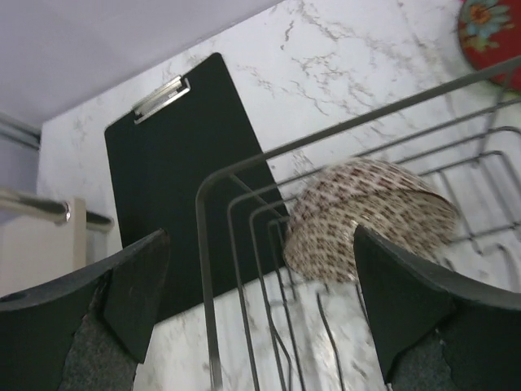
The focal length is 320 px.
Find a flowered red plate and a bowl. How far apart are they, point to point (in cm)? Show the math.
Flowered red plate: at (489, 24), depth: about 28.8 cm
Bowl: at (377, 195), depth: about 18.5 cm
Gap across the image: about 21.0 cm
Depth gap = 28.8 - 18.5 = 10.3 cm
Total distance = sqrt(gap across the image^2 + depth gap^2) = sqrt(21.0^2 + 10.3^2) = 23.4 cm
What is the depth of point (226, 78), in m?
0.42
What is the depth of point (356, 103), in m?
0.34
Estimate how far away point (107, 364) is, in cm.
9.0
